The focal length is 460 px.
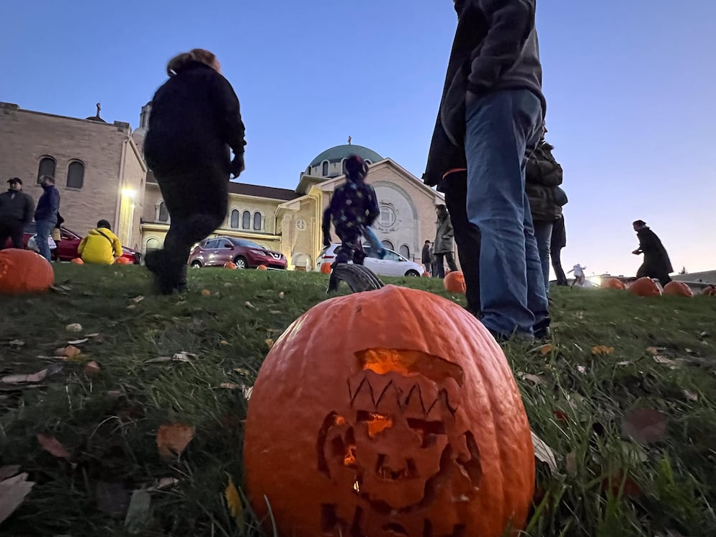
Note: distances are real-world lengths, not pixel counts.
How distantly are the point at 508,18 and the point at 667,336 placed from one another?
2.41 metres

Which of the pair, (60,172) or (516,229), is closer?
(516,229)

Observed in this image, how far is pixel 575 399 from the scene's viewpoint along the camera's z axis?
5.25ft

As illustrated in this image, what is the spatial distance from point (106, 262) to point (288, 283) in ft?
21.7

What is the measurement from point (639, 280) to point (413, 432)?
7212mm

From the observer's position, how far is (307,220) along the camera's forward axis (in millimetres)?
34664

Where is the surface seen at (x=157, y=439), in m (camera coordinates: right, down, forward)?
(-0.56, 0.48, 1.27)

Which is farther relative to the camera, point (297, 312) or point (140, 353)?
point (297, 312)

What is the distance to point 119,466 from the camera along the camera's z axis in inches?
47.9

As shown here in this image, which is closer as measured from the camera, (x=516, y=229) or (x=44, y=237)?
(x=516, y=229)

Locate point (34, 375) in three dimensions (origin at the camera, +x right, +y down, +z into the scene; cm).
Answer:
(-138, 46, 196)

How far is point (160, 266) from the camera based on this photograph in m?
3.90

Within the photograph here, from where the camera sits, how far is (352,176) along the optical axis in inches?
248

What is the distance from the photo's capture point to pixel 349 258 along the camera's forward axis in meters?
6.40

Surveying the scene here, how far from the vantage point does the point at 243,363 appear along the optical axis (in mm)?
2056

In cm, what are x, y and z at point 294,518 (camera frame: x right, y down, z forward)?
(-12, 49, 89)

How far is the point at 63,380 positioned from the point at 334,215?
4621mm

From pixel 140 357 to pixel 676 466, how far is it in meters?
2.10

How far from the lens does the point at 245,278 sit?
20.9 ft

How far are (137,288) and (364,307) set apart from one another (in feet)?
13.0

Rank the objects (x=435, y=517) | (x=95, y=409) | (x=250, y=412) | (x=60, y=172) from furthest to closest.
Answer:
(x=60, y=172) > (x=95, y=409) > (x=250, y=412) > (x=435, y=517)

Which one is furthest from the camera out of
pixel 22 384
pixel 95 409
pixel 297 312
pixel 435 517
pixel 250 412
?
pixel 297 312

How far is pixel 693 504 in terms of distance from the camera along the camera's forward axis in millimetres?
992
